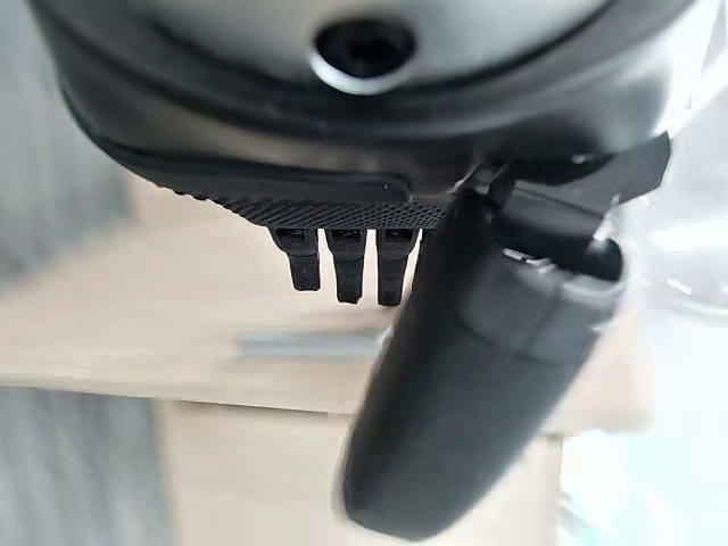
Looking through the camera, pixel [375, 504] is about 7.2 centimetres away.
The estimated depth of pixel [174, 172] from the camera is 6.0 centimetres.
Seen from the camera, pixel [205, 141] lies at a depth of 5.6 centimetres.
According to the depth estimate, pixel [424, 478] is 6.5 centimetres from the camera.
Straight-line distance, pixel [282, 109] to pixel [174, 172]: 2.5 centimetres.
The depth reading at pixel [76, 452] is 60.7 centimetres.
